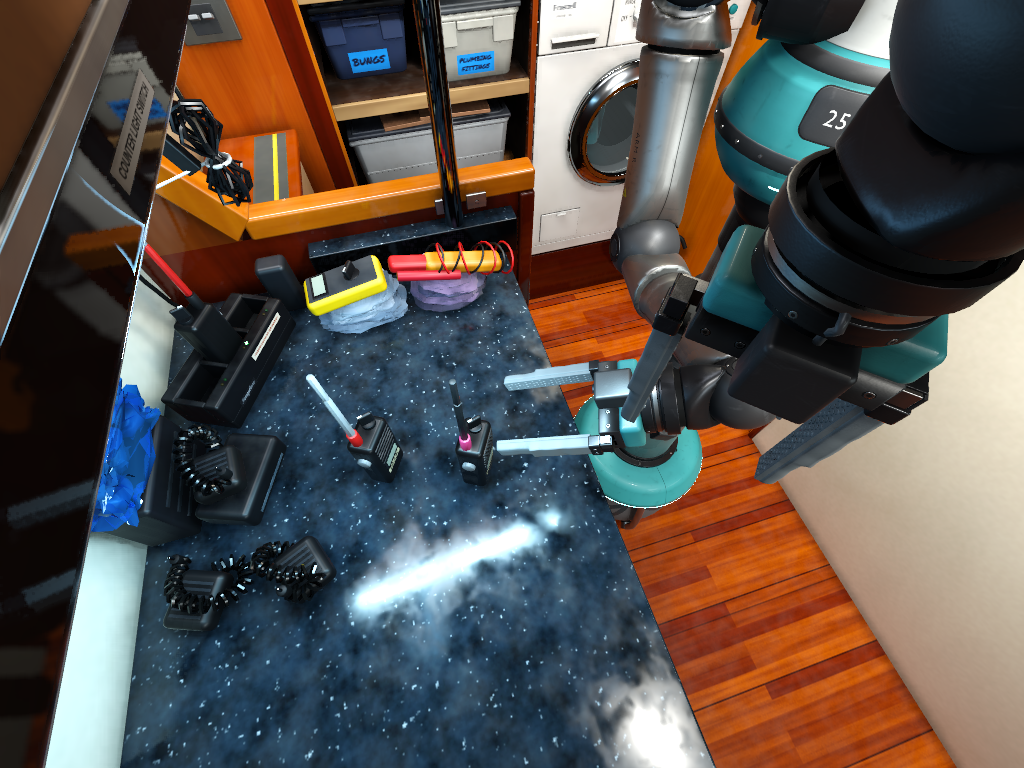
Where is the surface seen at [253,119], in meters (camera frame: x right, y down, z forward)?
(-0.630, -0.644, 1.073)

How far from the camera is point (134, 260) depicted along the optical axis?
0.201 meters

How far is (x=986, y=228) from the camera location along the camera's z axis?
4.24 inches

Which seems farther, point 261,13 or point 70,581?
point 261,13

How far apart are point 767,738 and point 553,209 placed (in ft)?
5.558

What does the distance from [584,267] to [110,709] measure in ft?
5.919

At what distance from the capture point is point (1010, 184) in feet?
0.328

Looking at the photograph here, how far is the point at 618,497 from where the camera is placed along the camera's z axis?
1143 mm

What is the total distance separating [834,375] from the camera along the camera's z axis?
0.502 feet

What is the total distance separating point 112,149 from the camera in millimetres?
206

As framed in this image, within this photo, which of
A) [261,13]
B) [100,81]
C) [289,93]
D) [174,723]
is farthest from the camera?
[289,93]

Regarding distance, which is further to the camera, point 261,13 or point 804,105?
point 261,13

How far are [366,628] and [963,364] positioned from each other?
1208 millimetres

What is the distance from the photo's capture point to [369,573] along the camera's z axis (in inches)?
21.35

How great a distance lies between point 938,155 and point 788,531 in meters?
1.644

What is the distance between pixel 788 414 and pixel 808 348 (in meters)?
0.033

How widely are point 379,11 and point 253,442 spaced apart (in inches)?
42.41

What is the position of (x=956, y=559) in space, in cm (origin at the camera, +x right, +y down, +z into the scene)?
(102.2, 40.3, 101.2)

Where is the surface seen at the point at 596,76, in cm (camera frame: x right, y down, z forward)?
(23.4, -85.3, 122.2)

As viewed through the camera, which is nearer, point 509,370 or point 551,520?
point 551,520

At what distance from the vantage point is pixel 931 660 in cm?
113.4

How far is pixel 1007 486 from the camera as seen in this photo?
882 millimetres

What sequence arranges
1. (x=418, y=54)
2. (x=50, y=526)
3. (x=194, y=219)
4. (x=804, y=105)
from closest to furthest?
(x=50, y=526)
(x=804, y=105)
(x=194, y=219)
(x=418, y=54)
